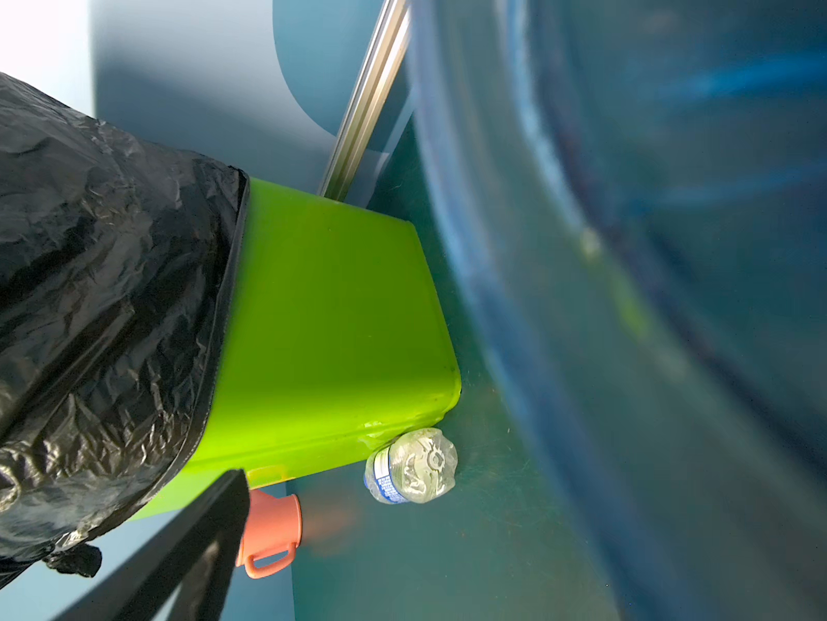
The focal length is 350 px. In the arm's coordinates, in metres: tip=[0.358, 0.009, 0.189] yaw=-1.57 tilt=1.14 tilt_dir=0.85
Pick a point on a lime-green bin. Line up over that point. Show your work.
Lime-green bin: pixel (338, 367)
Spot straight below the gripper: (686, 417)
Error right in the image ≈ -0.181 m
Error up in the image ≈ 0.023 m
Image right, in the arm's axes = (cos(yaw), sin(yaw)) = (cos(-1.57), sin(-1.57)) = (0.001, -1.000)
Image up, in the arm's axes = (-sin(yaw), cos(yaw)) = (1.000, 0.001)
Move = error right × image right + error up × image up = -0.181 × (0.001, -1.000) + 0.023 × (1.000, 0.001) = (0.023, 0.181) m
Target = tip + move = (0.358, 0.009) + (0.023, 0.181) = (0.381, 0.190) m
Distance to move = √(0.023² + 0.181²) = 0.182 m
Lined up before moving (within 0.02 m)? 0.182 ≥ 0.02, so no
